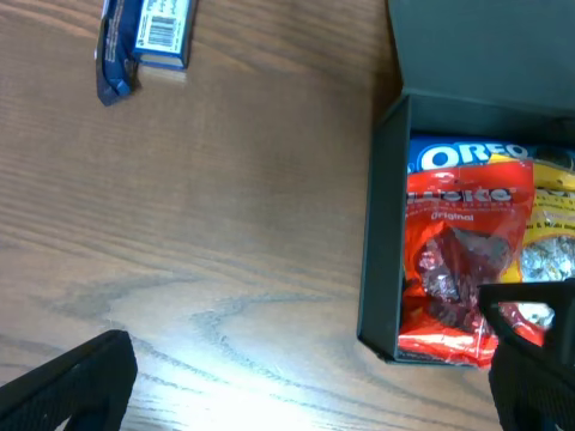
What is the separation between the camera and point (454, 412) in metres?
0.316

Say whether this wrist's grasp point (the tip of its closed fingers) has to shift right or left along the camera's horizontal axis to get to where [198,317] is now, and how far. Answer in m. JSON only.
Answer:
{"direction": "left", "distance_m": 0.075}

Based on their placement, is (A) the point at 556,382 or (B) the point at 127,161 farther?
(B) the point at 127,161

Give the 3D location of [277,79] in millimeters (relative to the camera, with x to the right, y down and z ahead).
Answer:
(-8, -119, 342)

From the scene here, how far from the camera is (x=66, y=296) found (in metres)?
0.309

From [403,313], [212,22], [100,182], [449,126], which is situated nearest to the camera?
[403,313]

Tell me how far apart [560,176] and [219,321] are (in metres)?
0.293

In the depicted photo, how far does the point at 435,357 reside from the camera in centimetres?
26.1

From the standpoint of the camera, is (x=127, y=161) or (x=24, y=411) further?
(x=127, y=161)

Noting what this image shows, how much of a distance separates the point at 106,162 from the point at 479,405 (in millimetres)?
371

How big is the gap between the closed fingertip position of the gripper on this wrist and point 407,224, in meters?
0.216

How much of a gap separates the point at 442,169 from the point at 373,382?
0.181m

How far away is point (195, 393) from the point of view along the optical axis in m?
0.306

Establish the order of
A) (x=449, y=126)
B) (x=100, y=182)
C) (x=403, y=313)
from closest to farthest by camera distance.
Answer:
(x=403, y=313) < (x=449, y=126) < (x=100, y=182)

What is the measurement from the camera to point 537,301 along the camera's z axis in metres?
0.164

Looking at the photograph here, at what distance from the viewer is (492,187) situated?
28.6 cm

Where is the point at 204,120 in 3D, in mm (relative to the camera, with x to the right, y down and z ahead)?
(-70, -80, 333)

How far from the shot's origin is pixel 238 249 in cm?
32.2

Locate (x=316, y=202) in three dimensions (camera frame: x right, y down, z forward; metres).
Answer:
(0.025, -0.011, 0.331)

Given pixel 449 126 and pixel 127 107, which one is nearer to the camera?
pixel 449 126

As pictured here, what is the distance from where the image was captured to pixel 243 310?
1.036 ft

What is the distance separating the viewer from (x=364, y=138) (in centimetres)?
34.1

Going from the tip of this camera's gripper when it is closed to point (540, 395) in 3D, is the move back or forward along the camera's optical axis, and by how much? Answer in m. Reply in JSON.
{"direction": "back", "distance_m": 0.023}

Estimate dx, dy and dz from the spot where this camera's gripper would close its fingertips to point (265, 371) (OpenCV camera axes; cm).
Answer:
(-2.2, 9.1, 21.6)

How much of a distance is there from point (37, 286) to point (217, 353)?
0.147 metres

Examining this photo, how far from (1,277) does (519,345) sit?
35.2cm

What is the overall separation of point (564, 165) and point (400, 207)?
15.7cm
